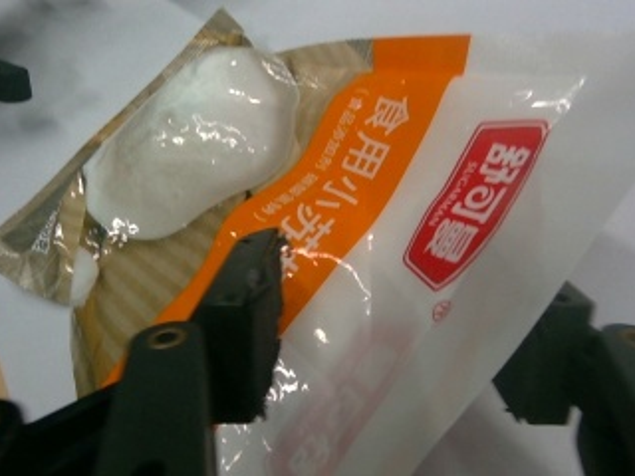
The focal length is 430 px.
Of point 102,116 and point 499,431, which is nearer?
point 499,431

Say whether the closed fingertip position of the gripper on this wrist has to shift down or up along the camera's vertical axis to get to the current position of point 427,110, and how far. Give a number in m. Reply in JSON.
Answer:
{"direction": "up", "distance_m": 0.043}

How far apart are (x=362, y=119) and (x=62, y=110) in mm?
193

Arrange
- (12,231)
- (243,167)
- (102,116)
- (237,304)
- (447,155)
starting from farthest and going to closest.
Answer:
(102,116) → (12,231) → (243,167) → (447,155) → (237,304)

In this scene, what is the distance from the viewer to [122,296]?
142 millimetres

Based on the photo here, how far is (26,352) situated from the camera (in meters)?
0.18

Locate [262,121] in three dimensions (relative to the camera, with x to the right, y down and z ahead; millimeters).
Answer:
(-18, -39, 147)

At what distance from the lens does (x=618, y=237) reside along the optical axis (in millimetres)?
133

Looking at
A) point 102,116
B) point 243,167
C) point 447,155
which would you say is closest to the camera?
point 447,155

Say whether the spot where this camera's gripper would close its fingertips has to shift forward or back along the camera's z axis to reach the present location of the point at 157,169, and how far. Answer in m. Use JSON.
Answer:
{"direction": "forward", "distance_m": 0.036}

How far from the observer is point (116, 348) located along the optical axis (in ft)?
0.44

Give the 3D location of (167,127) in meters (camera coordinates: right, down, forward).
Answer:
(-0.053, -0.039, 0.154)

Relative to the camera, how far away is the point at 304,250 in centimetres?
11.5

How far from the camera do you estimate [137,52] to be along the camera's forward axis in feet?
0.80

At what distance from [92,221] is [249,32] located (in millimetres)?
129

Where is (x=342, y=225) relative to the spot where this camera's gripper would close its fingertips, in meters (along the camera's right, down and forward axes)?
(-0.007, -0.010, 0.005)

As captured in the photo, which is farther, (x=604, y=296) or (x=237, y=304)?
(x=604, y=296)

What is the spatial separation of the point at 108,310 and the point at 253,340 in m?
0.09

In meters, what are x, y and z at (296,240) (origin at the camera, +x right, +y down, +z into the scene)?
(-0.005, 0.001, 0.116)

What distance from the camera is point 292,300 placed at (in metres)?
0.11

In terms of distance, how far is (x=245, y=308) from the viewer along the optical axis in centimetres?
7.1

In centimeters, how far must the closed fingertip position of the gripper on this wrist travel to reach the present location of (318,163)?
3.6

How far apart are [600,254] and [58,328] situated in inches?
8.04

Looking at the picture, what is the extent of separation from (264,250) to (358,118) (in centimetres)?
6.0

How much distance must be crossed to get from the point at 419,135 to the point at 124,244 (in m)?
0.10

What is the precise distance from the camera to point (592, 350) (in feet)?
0.22

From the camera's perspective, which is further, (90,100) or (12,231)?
(90,100)
